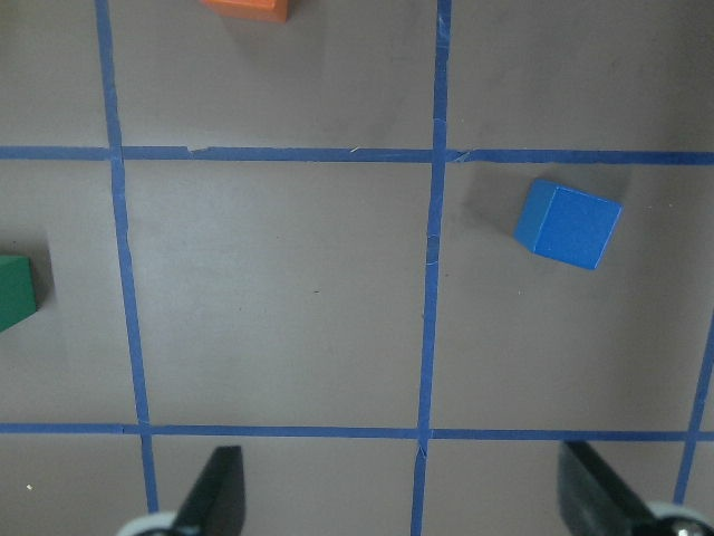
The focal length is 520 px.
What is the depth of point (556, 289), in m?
0.419
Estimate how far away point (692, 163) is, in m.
0.392
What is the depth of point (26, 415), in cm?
45.5
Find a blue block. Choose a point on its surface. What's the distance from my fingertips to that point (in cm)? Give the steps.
Where the fingertips would meet: at (397, 455), depth: about 16.0 cm
Blue block: at (566, 223), depth: about 35.3 cm
Forward = object depth - fingertip depth = 35.3 - 16.0 = 19.3 cm
Right of the fingertips: about 12.9 cm
Down from the fingertips: about -8.8 cm
Total distance = sqrt(forward^2 + right^2 + down^2) = sqrt(19.3^2 + 12.9^2 + (-8.8)^2) = 24.8 cm
